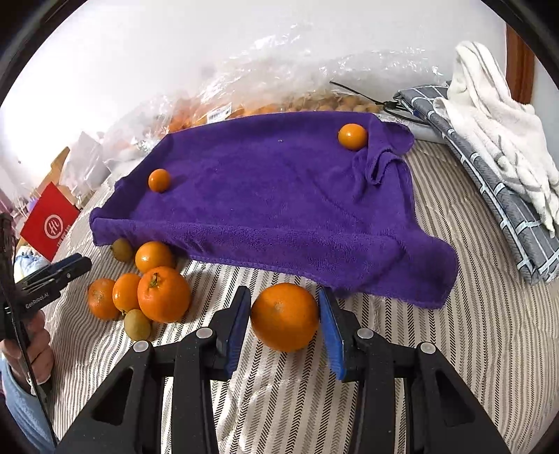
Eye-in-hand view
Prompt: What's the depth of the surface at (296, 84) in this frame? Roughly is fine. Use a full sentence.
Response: The surface at (296, 84) lies at roughly 28cm from the camera.

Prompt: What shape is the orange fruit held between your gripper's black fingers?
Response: It is round, roughly like a ball.

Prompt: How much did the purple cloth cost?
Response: I can't tell its price from a photo.

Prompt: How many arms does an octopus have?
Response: An octopus has eight arms.

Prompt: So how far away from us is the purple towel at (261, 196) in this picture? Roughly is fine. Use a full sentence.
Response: Along the camera's viewing axis, the purple towel at (261, 196) is 20cm out.

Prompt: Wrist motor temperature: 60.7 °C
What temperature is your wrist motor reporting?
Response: 60.7 °C

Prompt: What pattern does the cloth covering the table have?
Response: It has thin, dark stripes on a light background.

